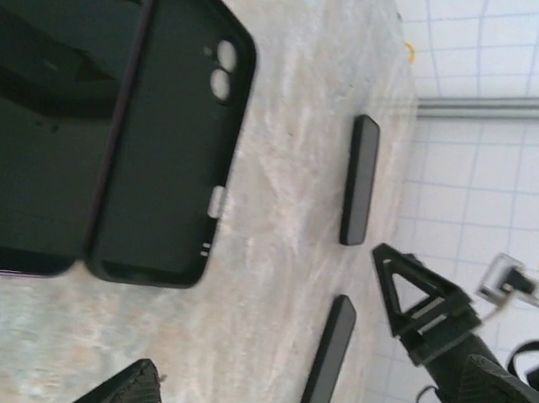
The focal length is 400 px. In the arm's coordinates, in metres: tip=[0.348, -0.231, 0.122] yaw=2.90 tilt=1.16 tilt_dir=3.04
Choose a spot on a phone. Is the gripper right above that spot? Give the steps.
Phone: at (33, 132)
Going straight down, the gripper lands at: (14, 293)
Error right in the picture ≈ 0.015 m
Error up in the picture ≈ 0.055 m
Picture right, in the arm's axes = (cos(yaw), sin(yaw)) = (cos(2.90), sin(2.90)) = (-0.971, 0.239)
Picture up, in the arm's axes = (-sin(yaw), cos(yaw)) = (-0.239, -0.971)
Move = error right * picture right + error up * picture up = 0.015 * (-0.971, 0.239) + 0.055 * (-0.239, -0.971) = (-0.028, -0.050) m
New position = tip + move = (0.348, -0.231) + (-0.028, -0.050) = (0.320, -0.281) m
Length of the move = sqrt((-0.028)^2 + (-0.050)^2) = 0.057 m
Lined up (within 0.02 m)? 0.057 >= 0.02, so no
